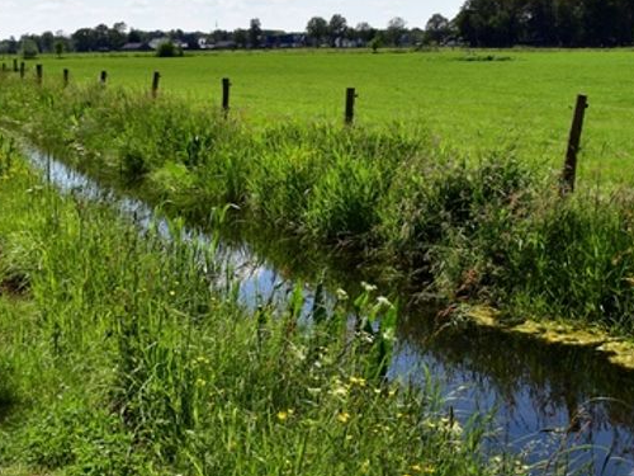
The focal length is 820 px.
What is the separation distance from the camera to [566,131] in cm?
2721

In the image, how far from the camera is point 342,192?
12.8m

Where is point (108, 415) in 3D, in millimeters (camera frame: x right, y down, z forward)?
(-1487, 1263, 5935)

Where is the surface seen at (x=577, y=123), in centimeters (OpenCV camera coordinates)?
(359, -158, 1108)

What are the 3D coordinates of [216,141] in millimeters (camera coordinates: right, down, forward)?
(-2117, -2046, 17200)

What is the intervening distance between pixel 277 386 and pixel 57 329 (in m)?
2.62

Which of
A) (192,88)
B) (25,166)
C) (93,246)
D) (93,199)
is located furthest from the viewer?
(192,88)

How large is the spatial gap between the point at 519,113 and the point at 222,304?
2984cm

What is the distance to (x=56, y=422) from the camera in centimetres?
591

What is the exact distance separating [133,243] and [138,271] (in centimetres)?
91

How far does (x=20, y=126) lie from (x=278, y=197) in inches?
701

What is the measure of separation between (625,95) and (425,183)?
1413 inches

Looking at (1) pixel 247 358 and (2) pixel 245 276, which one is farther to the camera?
(2) pixel 245 276

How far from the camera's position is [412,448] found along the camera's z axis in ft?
17.2

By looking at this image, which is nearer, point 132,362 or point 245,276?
point 132,362

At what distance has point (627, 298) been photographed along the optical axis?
29.7ft

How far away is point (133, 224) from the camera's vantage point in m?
10.1

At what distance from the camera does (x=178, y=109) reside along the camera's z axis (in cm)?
2021

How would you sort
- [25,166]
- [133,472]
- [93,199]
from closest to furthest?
[133,472], [93,199], [25,166]

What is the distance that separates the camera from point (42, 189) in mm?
12699

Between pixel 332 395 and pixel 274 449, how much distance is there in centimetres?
60

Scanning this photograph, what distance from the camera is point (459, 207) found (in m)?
11.2

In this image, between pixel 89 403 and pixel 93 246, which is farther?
pixel 93 246
